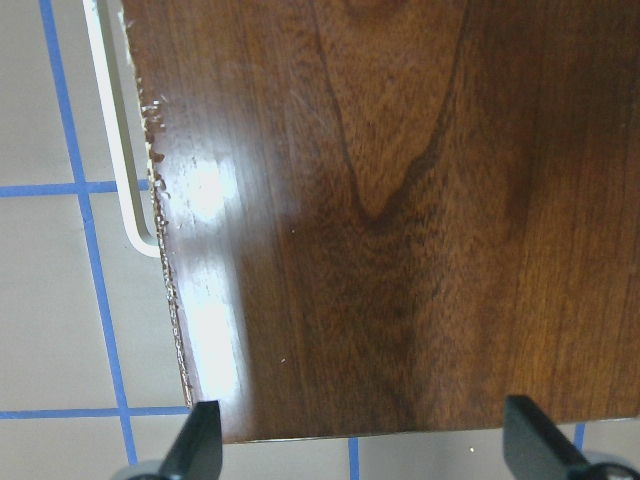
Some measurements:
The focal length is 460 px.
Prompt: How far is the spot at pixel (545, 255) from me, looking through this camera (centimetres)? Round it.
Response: The spot at pixel (545, 255) sits about 23 centimeters away.

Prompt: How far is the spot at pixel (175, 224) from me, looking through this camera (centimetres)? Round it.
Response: The spot at pixel (175, 224) sits about 22 centimeters away.

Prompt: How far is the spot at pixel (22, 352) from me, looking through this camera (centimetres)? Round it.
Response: The spot at pixel (22, 352) sits about 47 centimeters away.

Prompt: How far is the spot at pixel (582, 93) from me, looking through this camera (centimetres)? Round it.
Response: The spot at pixel (582, 93) sits about 20 centimeters away.

